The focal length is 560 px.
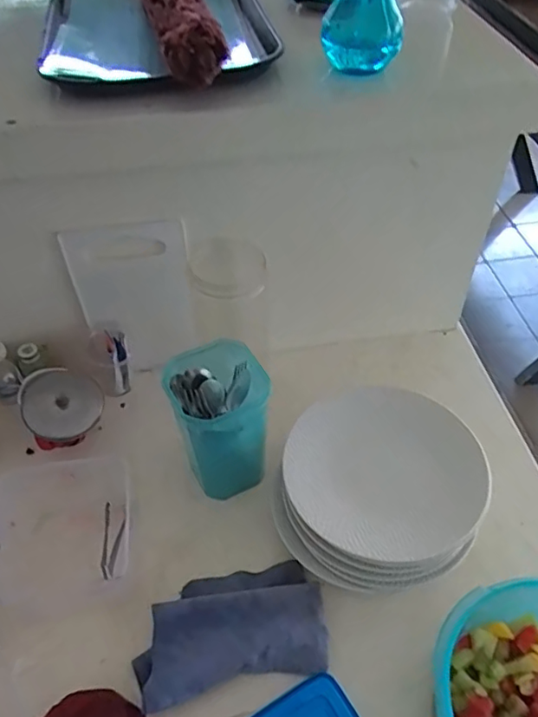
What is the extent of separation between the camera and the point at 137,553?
636 millimetres

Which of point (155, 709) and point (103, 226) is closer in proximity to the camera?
point (155, 709)

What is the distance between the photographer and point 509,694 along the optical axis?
0.488 metres

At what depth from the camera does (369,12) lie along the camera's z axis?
573mm

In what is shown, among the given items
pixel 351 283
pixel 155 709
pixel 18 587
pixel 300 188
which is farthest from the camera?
pixel 351 283

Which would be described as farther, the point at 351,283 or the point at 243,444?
the point at 351,283

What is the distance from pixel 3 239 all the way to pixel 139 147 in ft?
0.641

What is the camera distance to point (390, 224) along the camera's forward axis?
727 mm

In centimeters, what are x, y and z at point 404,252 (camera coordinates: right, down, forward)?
(18.3, -14.3, 75.9)

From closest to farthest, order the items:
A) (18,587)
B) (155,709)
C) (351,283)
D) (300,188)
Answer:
(155,709) → (18,587) → (300,188) → (351,283)

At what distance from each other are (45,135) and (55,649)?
532mm

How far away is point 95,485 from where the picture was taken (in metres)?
0.639

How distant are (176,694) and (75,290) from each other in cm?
46.4

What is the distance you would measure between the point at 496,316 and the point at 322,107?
1768 millimetres

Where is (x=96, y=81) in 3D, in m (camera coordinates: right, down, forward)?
(-0.176, -0.283, 0.577)

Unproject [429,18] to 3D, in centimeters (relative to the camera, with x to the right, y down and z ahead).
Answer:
(20.0, -42.3, 70.0)

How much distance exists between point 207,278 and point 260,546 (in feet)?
1.004

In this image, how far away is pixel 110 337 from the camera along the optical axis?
2.432 ft

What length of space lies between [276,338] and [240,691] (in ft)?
1.452

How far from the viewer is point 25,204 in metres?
0.602

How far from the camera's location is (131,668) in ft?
1.812

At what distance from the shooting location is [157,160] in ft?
1.977

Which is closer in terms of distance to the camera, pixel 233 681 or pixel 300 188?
pixel 233 681
